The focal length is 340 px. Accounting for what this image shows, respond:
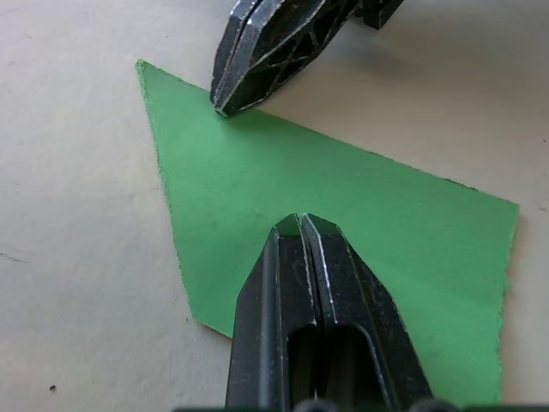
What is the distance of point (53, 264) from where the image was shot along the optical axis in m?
0.092

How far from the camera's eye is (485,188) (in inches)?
4.28

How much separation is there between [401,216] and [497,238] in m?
0.029

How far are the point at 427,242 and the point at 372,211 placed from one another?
0.019 m

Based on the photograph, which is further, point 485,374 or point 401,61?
point 401,61

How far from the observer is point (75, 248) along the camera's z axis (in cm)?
9.4

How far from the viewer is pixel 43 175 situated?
10.2 cm

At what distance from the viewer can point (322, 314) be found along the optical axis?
6.2cm

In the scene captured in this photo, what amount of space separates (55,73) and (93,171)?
0.045 m

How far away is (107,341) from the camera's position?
0.085 meters

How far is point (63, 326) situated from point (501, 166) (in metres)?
0.139

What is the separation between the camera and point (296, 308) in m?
0.061

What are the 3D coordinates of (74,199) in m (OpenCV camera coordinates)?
(-0.060, -0.002, 0.100)

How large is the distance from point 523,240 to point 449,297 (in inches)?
1.24

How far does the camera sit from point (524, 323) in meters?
0.091

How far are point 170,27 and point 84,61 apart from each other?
0.034 meters

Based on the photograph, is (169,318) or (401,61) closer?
(169,318)

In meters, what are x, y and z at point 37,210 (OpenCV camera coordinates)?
(-0.069, 0.002, 0.097)

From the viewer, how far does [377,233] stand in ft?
0.329

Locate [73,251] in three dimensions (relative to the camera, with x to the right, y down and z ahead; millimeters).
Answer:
(-57, 13, 94)
